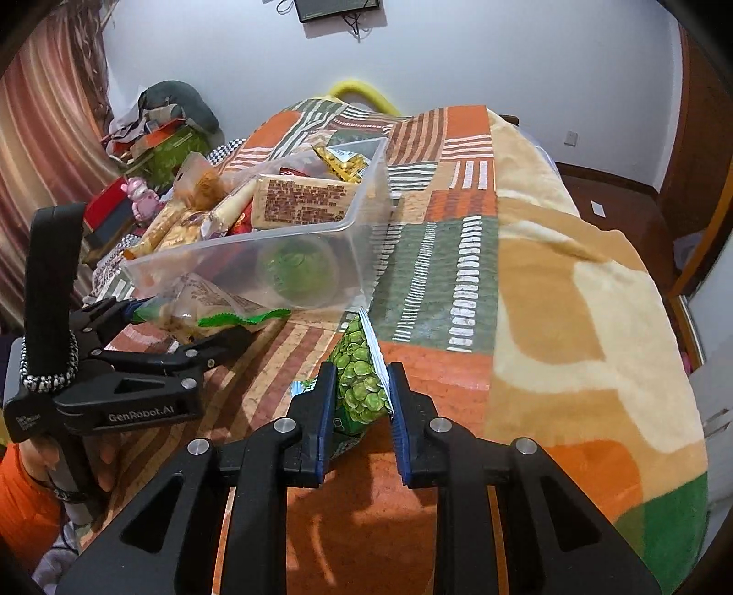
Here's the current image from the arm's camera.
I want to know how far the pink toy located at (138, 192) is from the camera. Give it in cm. 80.1
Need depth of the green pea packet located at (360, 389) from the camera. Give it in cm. 10.6
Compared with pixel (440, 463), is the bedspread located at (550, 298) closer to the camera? no
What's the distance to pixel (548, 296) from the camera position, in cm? 15.9
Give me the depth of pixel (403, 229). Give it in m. 0.243
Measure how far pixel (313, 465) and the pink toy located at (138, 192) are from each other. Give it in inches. 48.3
